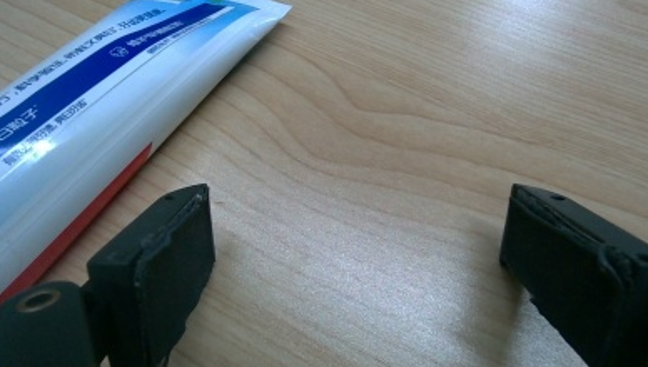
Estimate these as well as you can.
Operator: Camera distance of the toothpaste tube at (x=96, y=90) in mm? Just the number.
Robot: 100
Operator: What's the camera's distance to point (x=495, y=139) in mm? Just the number.
Robot: 122
Operator: The toothpaste tube at (x=96, y=90) is how far from point (x=468, y=139) in mm? Just the number.
Robot: 114
Operator: What's the range from the camera to point (x=433, y=306) in mm? Just the number.
Robot: 97
Operator: point (x=455, y=129) vs point (x=500, y=337), which is further away
Robot: point (x=455, y=129)
Operator: For this image, determine the depth of point (x=266, y=356). I need it in mm. Just the number.
Robot: 92
Operator: How long would a straight line from point (x=433, y=306) to point (x=455, y=129) be in mm? Just the number.
Robot: 60
Operator: camera to point (x=468, y=139) distance pls
I need it in mm. Just the number.
Robot: 122
